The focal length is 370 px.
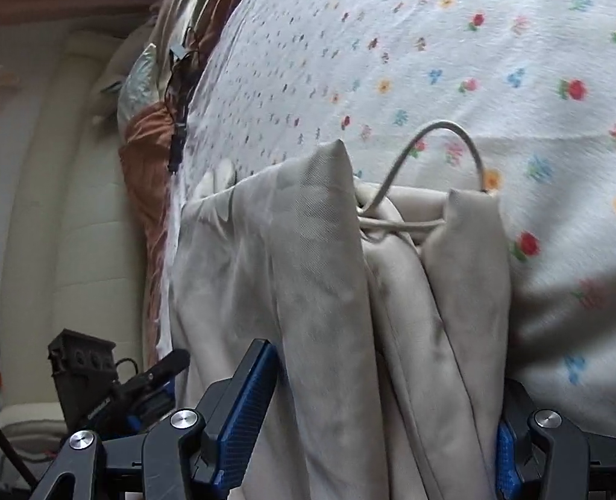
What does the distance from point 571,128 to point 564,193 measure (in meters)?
0.017

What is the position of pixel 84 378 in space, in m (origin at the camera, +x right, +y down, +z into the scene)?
(-0.225, 0.122, 0.303)

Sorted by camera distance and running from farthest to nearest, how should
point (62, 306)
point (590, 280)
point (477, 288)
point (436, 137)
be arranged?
point (62, 306) > point (436, 137) > point (477, 288) > point (590, 280)

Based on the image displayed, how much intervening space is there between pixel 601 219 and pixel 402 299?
0.171 feet

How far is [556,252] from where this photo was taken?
7.2 cm

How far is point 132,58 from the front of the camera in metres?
1.242

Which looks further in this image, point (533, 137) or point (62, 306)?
point (62, 306)

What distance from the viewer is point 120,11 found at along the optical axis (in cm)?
130.3

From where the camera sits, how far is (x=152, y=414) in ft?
1.103

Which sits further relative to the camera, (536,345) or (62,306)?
(62,306)

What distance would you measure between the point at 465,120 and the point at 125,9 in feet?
6.047

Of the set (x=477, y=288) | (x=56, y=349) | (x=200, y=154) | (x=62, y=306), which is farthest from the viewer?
(x=62, y=306)

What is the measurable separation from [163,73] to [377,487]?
1247mm

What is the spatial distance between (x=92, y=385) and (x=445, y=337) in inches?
13.86

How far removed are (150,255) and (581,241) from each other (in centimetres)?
115.8

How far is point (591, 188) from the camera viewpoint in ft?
0.208

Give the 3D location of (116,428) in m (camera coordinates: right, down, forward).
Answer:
(-0.185, 0.162, 0.286)

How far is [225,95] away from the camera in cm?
43.2

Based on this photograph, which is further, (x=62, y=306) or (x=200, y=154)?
(x=62, y=306)

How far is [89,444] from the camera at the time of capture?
66mm

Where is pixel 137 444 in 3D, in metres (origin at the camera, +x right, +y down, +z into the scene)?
(-0.042, 0.045, 0.072)

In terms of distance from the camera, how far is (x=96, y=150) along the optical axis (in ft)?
4.363

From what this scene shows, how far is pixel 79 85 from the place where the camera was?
138.2cm
